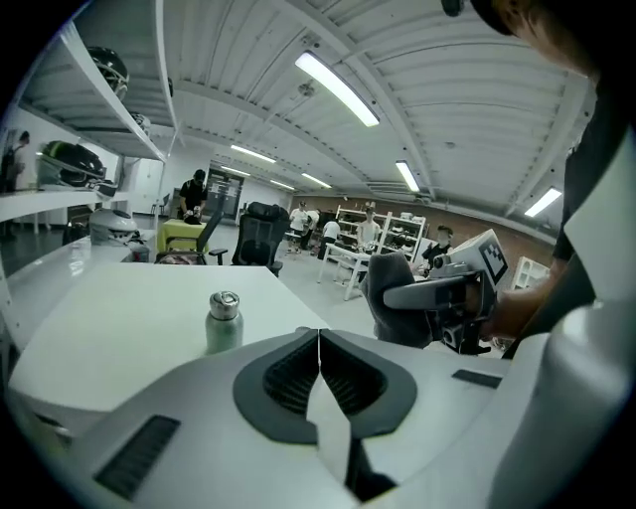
Report the depth value at the spot at pixel (276, 233).
1) 156 cm
2) 313 cm
Answer: 1
How much further from the lens than the spot at pixel (374, 170) is the spot at pixel (312, 190)?
1) 357 cm
2) 201 cm
Answer: 2
Distance, the spot at pixel (312, 190) to the spot at pixel (356, 188)?
1) 436 cm
2) 273 cm
3) 107 cm
4) 171 cm
Answer: 4
Checking: how far is the spot at pixel (406, 287) from my camera right now?
1) 10 cm
2) 7 cm
3) 15 cm
Answer: 3
Let me know the depth of the spot at pixel (233, 289).
1) 36 cm
2) 51 cm
3) 25 cm
Answer: 2
Camera-to-spot at pixel (246, 246) range?
1) 41 cm
2) 294 cm
3) 153 cm
4) 80 cm
Answer: 3
Give me the range from the camera to the spot at pixel (356, 188).
1) 249 cm
2) 931 cm
3) 481 cm
Answer: 3
